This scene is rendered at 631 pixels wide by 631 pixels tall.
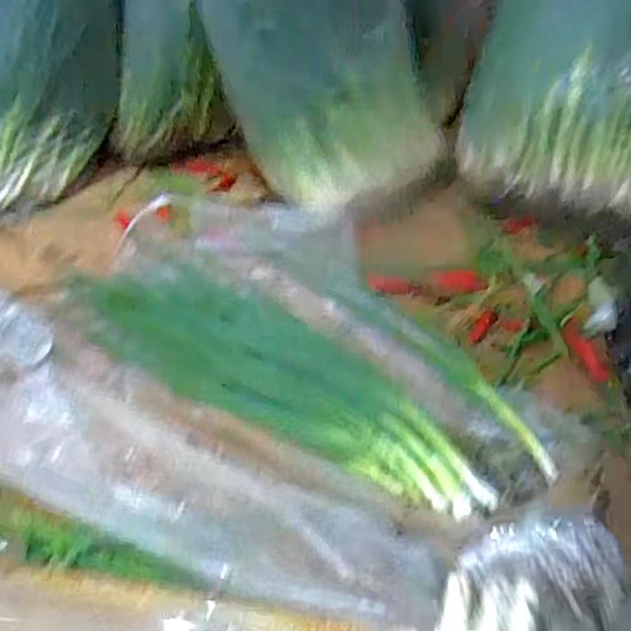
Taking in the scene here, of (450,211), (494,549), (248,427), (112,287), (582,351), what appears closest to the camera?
(494,549)

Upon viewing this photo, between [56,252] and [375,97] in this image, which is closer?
[56,252]

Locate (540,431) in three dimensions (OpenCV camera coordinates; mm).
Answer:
(260, 134, 767)

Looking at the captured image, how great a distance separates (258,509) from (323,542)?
74 millimetres

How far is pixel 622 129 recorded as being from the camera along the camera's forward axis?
1059mm

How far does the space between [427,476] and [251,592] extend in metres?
0.21

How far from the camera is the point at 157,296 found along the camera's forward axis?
3.287 feet

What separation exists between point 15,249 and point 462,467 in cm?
84.9

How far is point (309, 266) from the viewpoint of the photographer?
1019 mm

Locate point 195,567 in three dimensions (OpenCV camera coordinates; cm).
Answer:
(-11.0, 22.9, 60.5)

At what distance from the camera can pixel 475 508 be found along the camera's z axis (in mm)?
632

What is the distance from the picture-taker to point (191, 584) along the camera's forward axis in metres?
0.59

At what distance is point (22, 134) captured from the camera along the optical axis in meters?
1.12

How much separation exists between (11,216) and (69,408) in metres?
0.50

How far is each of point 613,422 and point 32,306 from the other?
0.78 metres

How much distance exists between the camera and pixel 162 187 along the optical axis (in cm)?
129.2

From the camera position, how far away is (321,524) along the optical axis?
0.62 m

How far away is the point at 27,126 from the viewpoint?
111.6cm

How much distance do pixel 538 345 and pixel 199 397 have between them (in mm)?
465

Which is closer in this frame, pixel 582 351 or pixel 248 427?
pixel 248 427

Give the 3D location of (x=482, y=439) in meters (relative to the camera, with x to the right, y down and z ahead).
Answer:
(0.190, 0.140, 0.753)

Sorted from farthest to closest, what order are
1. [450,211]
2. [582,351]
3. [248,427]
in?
[450,211] → [582,351] → [248,427]

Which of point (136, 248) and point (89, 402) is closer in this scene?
point (89, 402)
